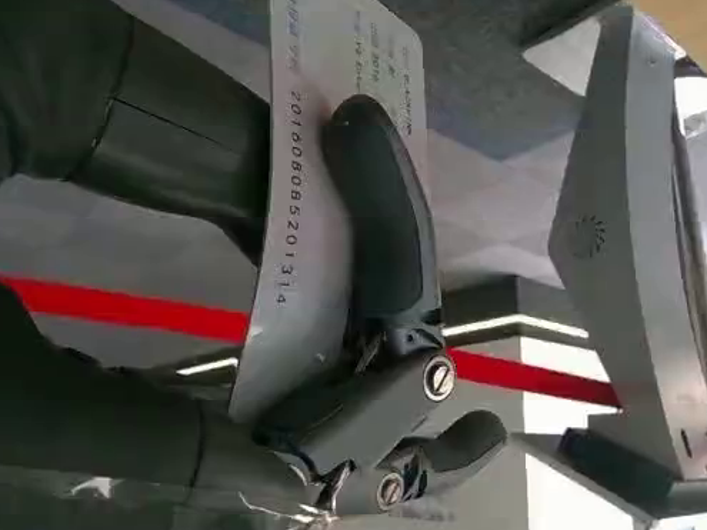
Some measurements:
<question>How far is point (513,172) from point (513,72) (metres)? Just the number.</question>
<answer>0.60</answer>
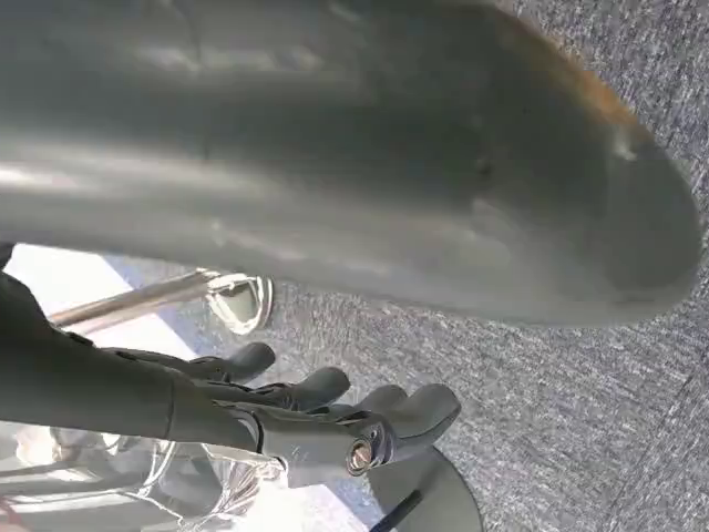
<question>How far is point (515,471) from point (78,319) (metres)? Just the number.</question>
<answer>0.92</answer>
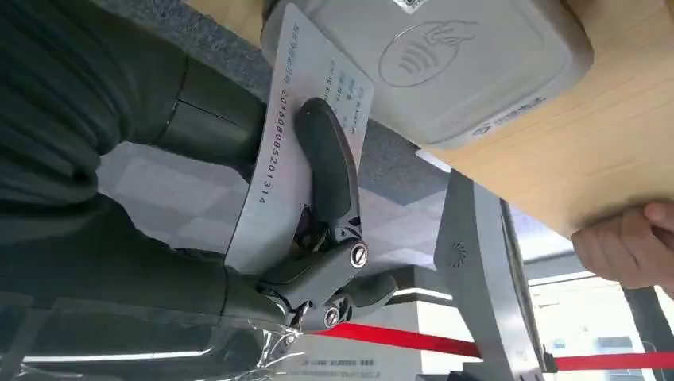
<question>How far is point (439,363) from point (412,360) (metres)? Just the number.</question>
<answer>0.26</answer>
